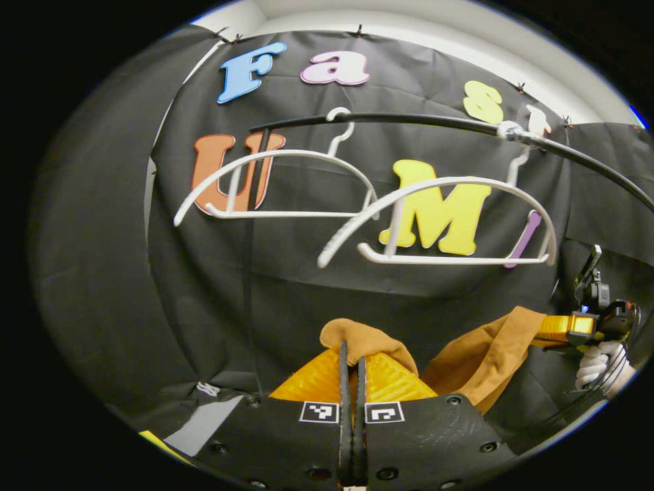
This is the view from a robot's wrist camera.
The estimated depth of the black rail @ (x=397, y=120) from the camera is 213 mm.
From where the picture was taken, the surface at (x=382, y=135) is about 534 mm away.
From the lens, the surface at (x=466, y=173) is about 545 mm away.
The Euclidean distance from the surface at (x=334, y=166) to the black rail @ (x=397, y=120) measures 365 mm.
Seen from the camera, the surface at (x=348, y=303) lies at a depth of 660 mm.
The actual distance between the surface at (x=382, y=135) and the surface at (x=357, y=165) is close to 130 mm.
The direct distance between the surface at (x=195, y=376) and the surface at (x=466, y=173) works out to 1511 mm.
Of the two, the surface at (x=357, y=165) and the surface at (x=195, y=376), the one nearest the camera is the surface at (x=357, y=165).
